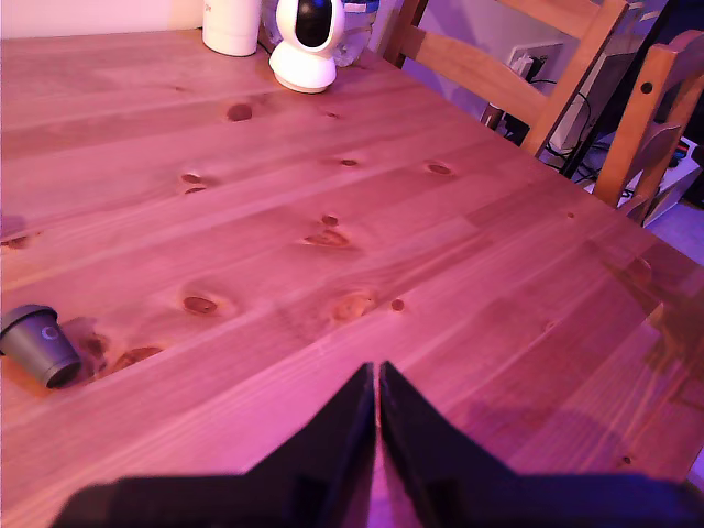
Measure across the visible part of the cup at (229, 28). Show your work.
Real span ≈ 6.7 cm
Edge pixels: (204, 28), (259, 28)
Apparent span = 259 - 204 = 55 px
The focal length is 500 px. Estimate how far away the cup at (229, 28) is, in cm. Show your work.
Distance = focal length * real span / apparent span = 500 * 6.7 / 55 = 60.9 cm
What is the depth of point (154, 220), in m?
0.39
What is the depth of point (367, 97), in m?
0.65
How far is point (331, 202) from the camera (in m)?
0.47
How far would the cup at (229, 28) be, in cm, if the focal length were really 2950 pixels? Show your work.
Distance = focal length * real span / apparent span = 2950 * 6.7 / 55 = 359.4 cm
